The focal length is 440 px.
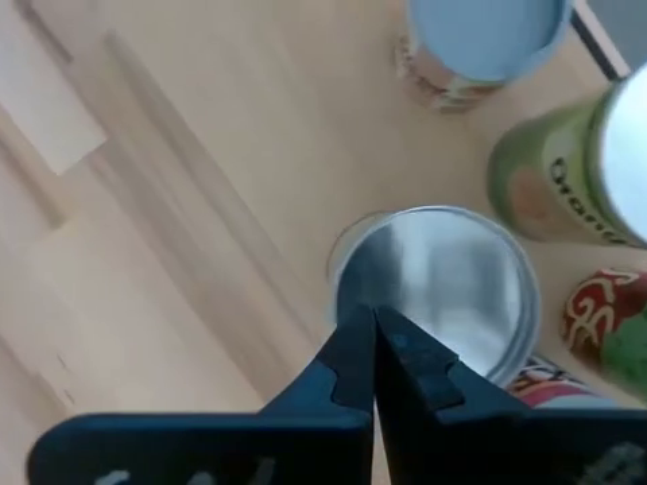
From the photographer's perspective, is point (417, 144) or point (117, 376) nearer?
point (417, 144)

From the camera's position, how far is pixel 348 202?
237mm

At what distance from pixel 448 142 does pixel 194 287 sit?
178mm

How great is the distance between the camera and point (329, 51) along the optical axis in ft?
0.76

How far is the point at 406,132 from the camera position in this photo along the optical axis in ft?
0.77

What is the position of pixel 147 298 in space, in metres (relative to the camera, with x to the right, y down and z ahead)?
(-0.113, 0.036, 0.287)

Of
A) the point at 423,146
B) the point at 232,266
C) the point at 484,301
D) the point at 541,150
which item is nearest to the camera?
the point at 484,301

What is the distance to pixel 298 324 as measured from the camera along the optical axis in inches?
11.29

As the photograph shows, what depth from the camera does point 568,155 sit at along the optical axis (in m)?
0.15

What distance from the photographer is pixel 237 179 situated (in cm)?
23.7

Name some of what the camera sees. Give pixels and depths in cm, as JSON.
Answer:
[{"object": "can", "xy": [437, 291], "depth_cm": 13.5}]

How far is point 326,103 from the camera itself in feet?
0.77

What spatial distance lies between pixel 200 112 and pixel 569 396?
21.4 centimetres

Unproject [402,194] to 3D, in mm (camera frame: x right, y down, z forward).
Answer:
(42, -26, 236)

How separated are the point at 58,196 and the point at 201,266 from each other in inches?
3.97

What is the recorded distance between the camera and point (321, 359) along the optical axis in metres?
0.07

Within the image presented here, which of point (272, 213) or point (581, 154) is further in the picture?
point (272, 213)

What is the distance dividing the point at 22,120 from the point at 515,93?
11.66 inches
